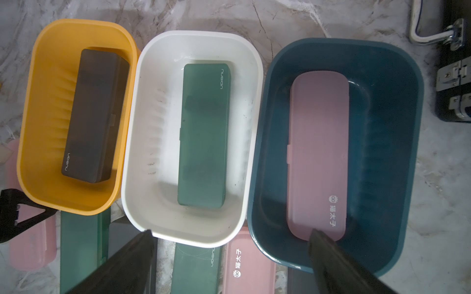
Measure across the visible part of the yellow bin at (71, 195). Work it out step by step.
Physical span ≈ 24.6 cm
Edges: (63, 210), (90, 20)
Apparent span = √((90 - 63)² + (210 - 20)²) = 192 px
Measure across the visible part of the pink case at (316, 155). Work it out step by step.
Physical span ≈ 7.7 cm
Edges: (286, 155), (347, 156)
Apparent span = √((347 - 286)² + (156 - 155)²) = 61 px
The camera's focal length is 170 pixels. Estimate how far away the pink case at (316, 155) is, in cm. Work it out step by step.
Distance from the camera = focal length · physical span / apparent span = 170 · 7.7 / 61 = 21.5 cm
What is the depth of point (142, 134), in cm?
23.2
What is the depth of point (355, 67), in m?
0.21
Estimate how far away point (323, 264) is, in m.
0.08
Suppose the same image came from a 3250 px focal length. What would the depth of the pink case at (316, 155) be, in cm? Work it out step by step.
Distance from the camera = focal length · physical span / apparent span = 3250 · 7.7 / 61 = 410.2 cm
